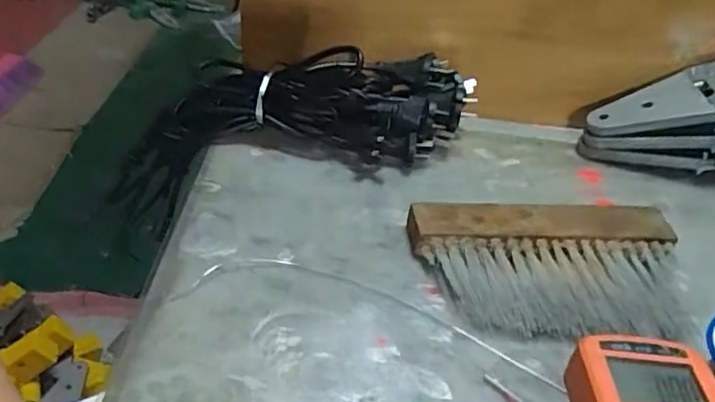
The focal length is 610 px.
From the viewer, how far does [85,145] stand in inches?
67.87

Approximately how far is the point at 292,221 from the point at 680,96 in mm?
360

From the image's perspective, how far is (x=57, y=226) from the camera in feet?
4.941

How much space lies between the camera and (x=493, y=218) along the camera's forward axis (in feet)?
1.491

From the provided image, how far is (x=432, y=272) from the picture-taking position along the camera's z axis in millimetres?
428

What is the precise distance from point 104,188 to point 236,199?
4.061 feet

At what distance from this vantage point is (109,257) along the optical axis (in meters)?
1.510

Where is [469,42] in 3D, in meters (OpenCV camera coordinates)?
(0.105, -0.149, 0.586)

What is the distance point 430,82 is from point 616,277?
8.74 inches

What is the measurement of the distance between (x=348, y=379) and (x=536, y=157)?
30.5 centimetres

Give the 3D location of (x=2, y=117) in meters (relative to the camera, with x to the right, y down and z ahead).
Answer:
(-1.132, -0.266, 1.895)

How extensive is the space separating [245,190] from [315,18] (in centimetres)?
17.0

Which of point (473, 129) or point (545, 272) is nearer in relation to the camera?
point (545, 272)

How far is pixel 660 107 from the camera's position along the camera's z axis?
548mm

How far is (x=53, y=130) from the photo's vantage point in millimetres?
1778

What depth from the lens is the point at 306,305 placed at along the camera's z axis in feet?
1.314

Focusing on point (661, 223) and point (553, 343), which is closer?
point (553, 343)

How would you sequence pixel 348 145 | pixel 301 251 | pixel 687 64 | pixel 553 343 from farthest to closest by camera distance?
1. pixel 687 64
2. pixel 348 145
3. pixel 301 251
4. pixel 553 343

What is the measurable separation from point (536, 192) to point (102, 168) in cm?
140.2

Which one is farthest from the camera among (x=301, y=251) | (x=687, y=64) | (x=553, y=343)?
(x=687, y=64)

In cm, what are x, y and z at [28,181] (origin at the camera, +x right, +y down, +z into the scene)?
(-90.1, -5.3, 162.7)

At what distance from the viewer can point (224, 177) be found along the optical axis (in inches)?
19.41
